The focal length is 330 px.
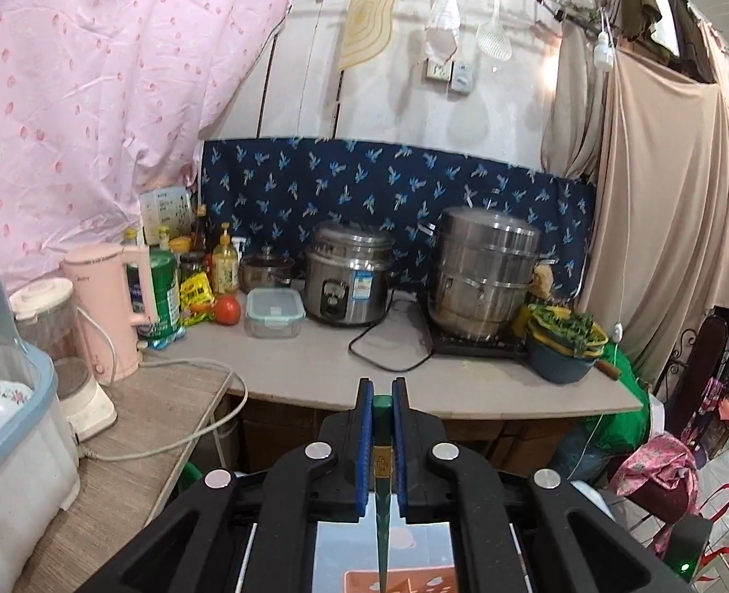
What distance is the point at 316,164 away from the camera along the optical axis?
101.9cm

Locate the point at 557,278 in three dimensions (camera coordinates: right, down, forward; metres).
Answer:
(0.691, -0.068, 1.027)

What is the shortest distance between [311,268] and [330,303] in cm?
10.9

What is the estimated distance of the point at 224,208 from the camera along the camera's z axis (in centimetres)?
109.3

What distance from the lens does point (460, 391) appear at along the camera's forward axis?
0.692 metres

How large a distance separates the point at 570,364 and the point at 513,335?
20.0cm

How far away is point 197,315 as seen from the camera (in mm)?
813

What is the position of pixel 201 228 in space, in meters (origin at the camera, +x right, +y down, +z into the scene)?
(-0.527, -0.220, 0.949)

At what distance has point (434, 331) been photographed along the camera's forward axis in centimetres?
86.4

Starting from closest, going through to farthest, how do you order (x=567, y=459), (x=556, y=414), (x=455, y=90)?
(x=556, y=414)
(x=567, y=459)
(x=455, y=90)

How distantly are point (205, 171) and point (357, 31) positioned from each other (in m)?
0.712

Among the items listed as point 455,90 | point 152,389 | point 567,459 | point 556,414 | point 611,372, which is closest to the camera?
point 152,389

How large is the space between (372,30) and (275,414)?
1.116m

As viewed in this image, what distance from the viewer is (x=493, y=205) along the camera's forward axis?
3.439 feet

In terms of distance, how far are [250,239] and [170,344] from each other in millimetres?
558

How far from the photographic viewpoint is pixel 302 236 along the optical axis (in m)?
1.128

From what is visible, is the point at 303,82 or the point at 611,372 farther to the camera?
the point at 303,82

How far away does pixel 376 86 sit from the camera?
101.6 cm

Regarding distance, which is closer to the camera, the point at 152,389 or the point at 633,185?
the point at 152,389

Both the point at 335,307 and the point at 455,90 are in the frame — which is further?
the point at 455,90

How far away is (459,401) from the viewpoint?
0.658 meters

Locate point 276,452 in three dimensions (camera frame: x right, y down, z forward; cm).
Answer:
(-25.0, 43.3, 81.9)

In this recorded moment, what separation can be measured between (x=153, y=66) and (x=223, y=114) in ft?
1.509
